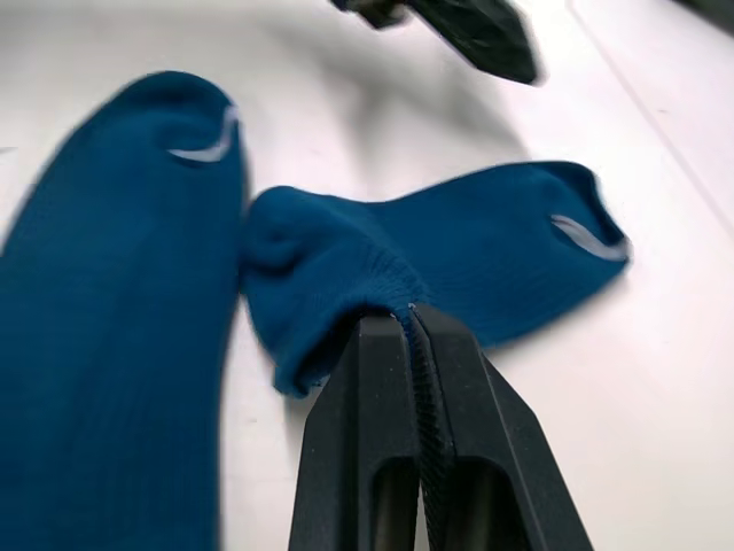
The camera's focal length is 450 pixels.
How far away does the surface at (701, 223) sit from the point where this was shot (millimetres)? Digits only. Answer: 238
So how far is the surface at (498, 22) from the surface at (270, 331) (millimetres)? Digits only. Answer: 169
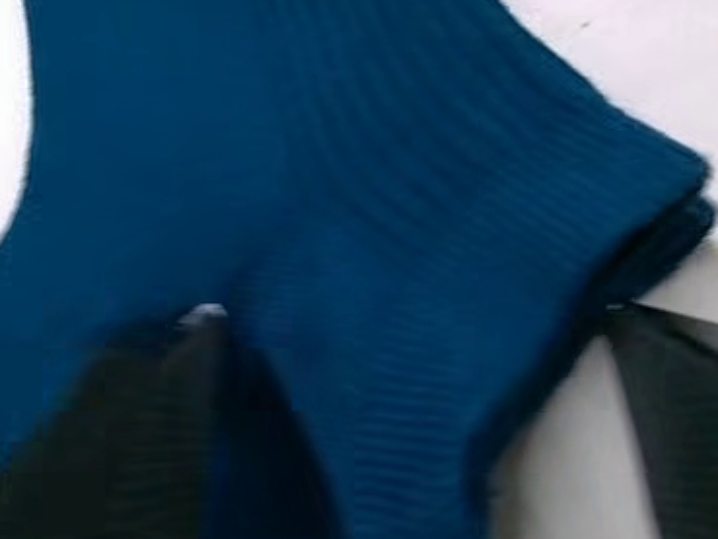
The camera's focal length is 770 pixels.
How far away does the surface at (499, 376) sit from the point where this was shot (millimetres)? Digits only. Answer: 96
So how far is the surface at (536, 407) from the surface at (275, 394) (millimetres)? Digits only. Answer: 34
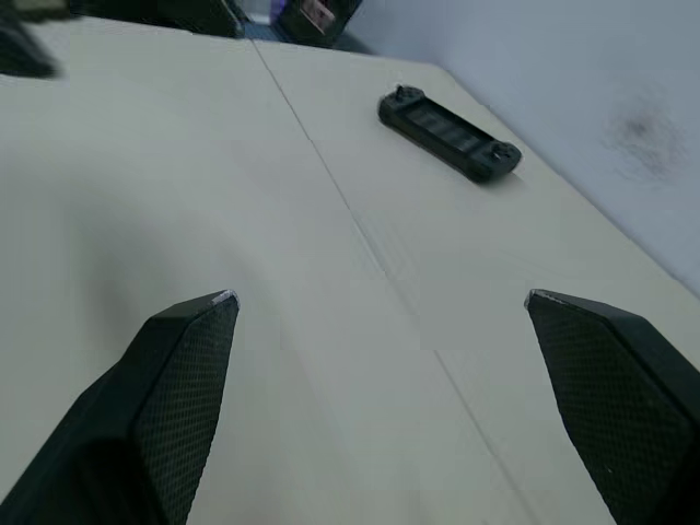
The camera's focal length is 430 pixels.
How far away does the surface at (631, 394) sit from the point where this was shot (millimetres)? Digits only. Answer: 65
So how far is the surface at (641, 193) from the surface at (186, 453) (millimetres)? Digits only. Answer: 677
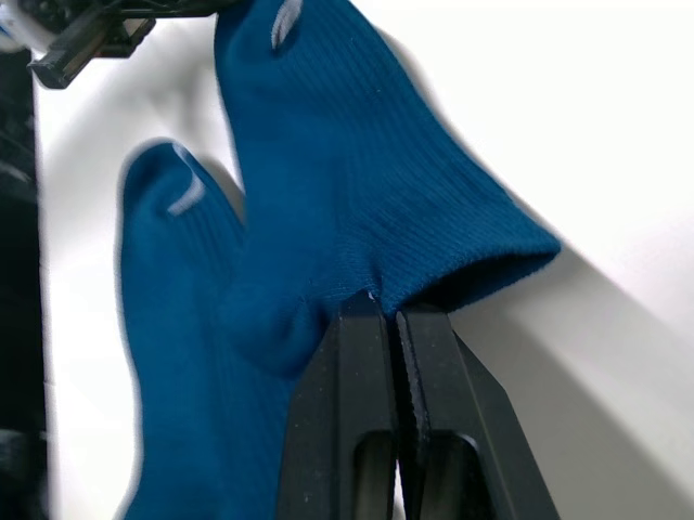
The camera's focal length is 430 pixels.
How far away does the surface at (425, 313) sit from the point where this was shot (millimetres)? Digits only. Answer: 77
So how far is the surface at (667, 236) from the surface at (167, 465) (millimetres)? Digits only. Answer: 168
